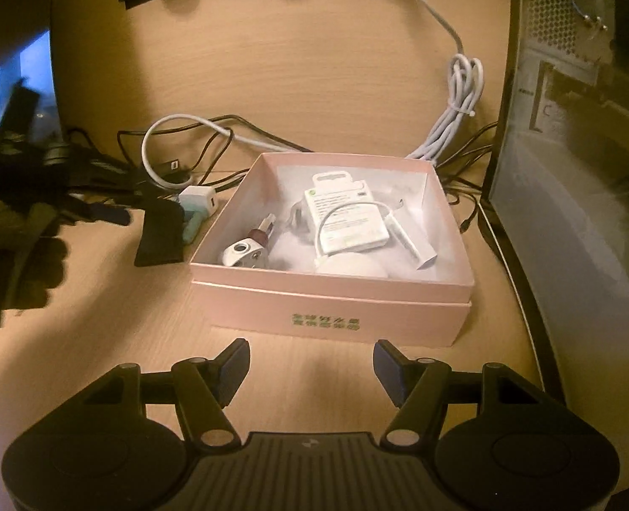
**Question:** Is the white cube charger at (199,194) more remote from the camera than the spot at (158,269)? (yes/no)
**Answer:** yes

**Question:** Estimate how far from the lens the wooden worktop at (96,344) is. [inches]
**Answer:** I'd estimate 9.2 in.

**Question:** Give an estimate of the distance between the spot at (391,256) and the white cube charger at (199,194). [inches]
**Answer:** Roughly 9.1 in in a straight line.

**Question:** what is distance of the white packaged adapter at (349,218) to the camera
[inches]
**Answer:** Depth: 11.7 in.

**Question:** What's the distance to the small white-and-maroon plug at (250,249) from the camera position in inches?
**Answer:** 10.0 in or so.

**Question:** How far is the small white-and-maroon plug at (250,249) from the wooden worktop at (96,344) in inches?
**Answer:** My estimate is 6.9 in.

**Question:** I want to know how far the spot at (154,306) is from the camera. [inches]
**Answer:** 10.6 in.

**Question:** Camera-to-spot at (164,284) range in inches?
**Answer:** Maybe 11.4 in.

